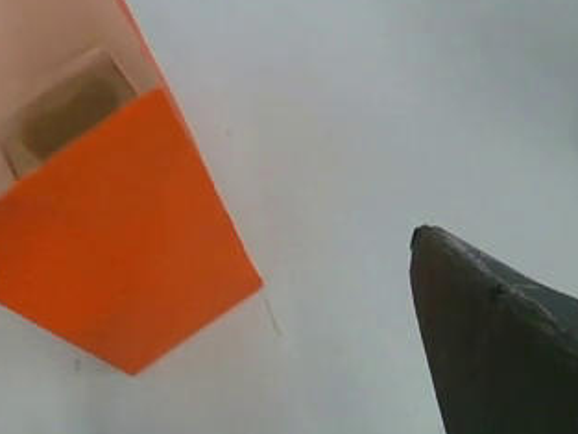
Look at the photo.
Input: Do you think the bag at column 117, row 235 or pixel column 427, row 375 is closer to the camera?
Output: the bag at column 117, row 235
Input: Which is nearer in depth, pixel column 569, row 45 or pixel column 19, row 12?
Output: pixel column 19, row 12
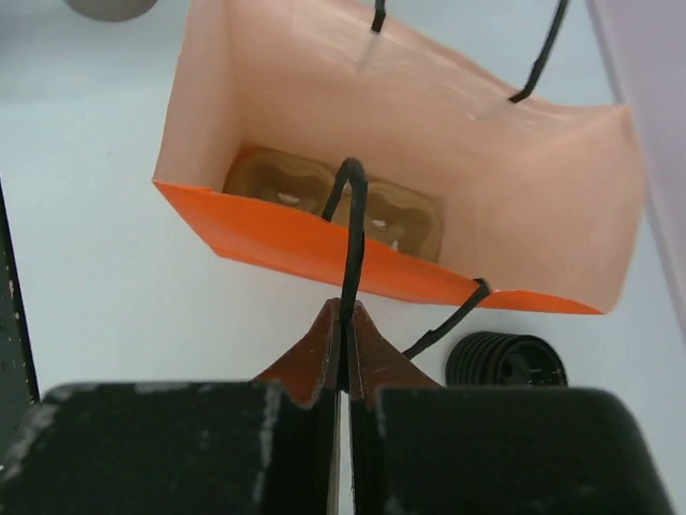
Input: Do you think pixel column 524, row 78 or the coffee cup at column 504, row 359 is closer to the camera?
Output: the coffee cup at column 504, row 359
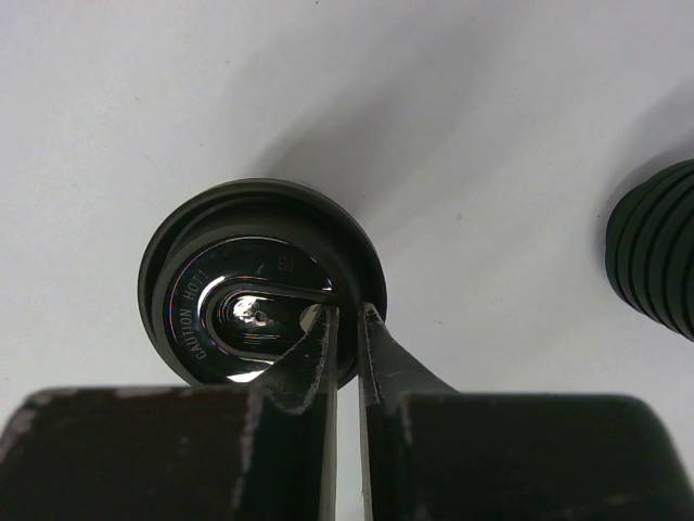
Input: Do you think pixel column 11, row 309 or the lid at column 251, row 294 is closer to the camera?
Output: the lid at column 251, row 294
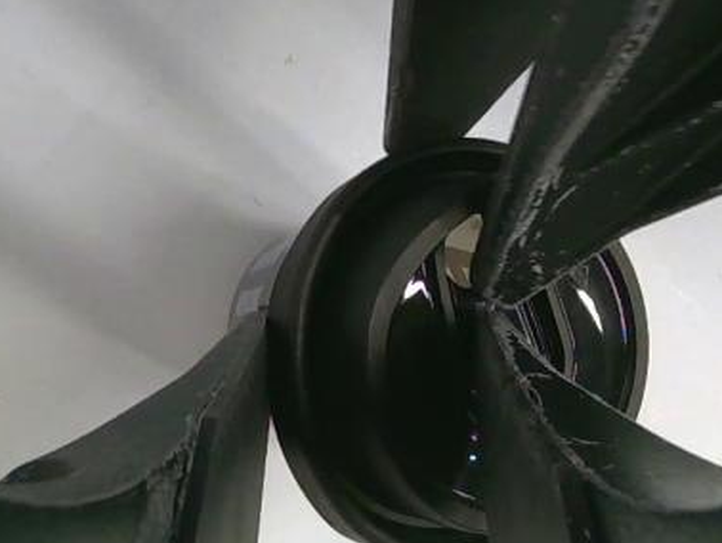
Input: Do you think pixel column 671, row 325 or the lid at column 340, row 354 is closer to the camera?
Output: the lid at column 340, row 354
